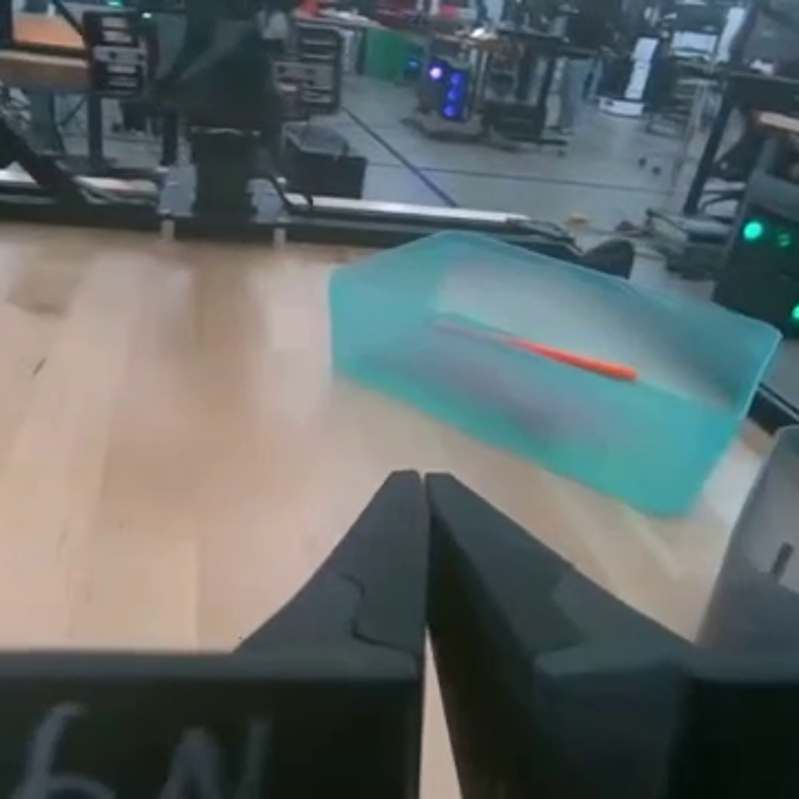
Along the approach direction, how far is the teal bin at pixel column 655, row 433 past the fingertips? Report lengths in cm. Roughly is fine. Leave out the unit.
25
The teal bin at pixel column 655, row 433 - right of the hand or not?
Yes
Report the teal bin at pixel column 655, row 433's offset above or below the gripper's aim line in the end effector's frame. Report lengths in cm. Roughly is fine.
down: 9
